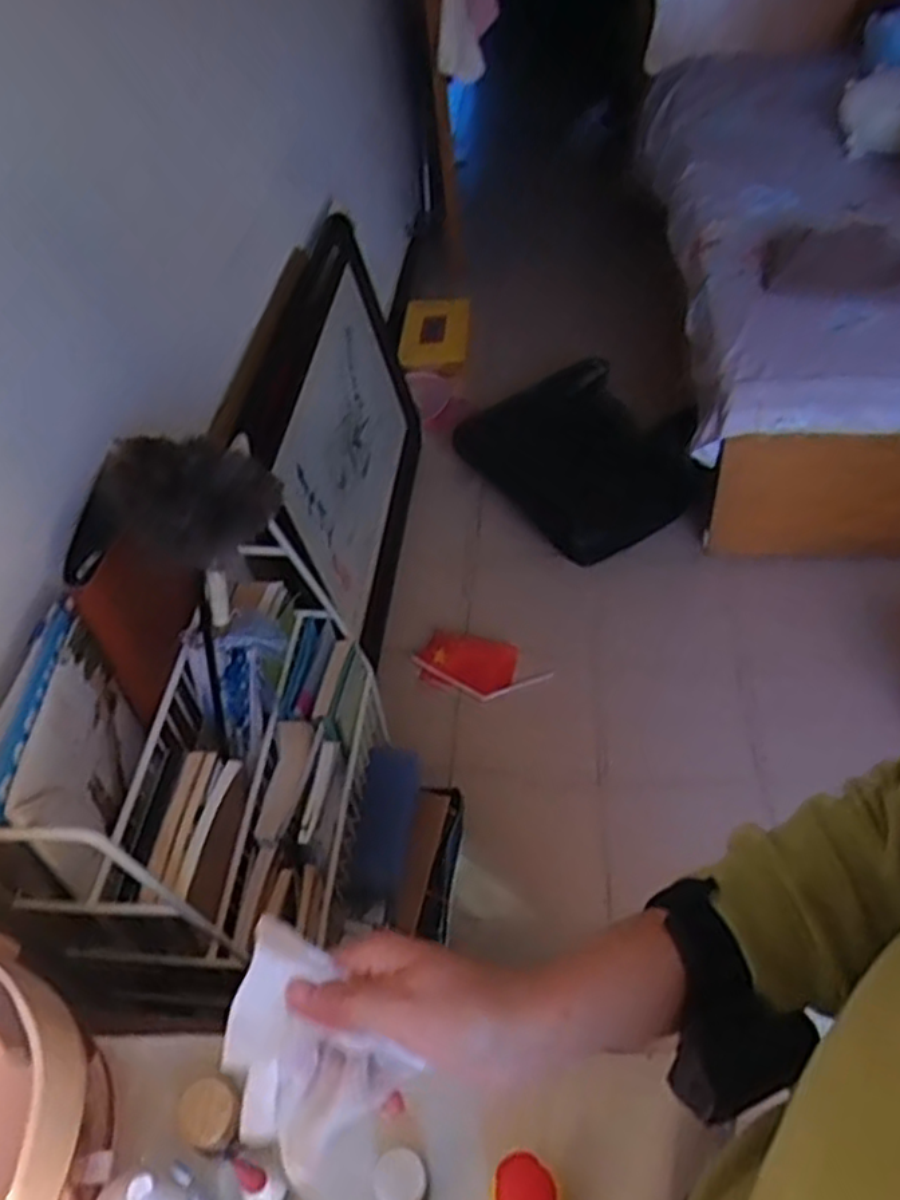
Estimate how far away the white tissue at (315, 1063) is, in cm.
38.9
